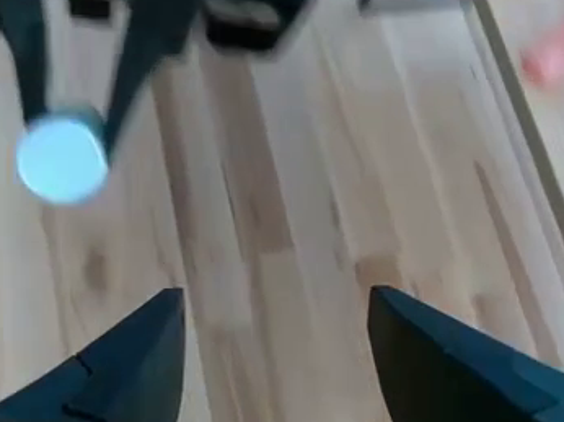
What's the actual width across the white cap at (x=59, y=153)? Approx. 2.8 centimetres.
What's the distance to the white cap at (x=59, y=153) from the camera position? Approx. 16.3 centimetres.
